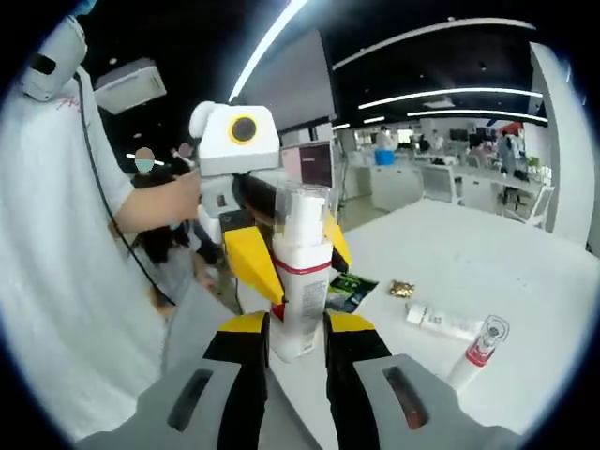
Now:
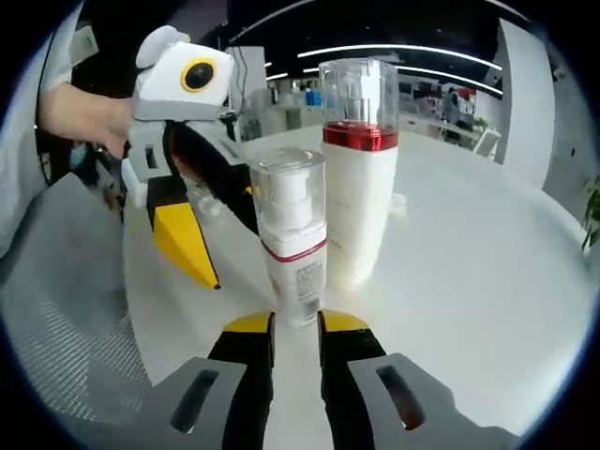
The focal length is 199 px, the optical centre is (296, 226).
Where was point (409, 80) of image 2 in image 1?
[464, 124]
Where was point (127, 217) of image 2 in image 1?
hidden
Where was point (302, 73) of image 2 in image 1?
[362, 124]
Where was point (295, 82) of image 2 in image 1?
[357, 132]
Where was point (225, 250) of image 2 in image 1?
hidden
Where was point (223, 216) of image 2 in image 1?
hidden
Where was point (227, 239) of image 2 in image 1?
hidden
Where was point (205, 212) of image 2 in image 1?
hidden
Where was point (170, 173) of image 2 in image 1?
moved
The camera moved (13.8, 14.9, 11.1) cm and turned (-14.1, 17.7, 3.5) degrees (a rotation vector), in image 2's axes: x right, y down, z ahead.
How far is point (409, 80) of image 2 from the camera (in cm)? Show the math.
In image 1: (464, 124)
Lens distortion: too large to triangulate
Depth ≈ 325.4 cm
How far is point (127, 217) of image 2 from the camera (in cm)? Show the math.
In image 1: hidden, so can't triangulate
Depth ≈ 31.3 cm
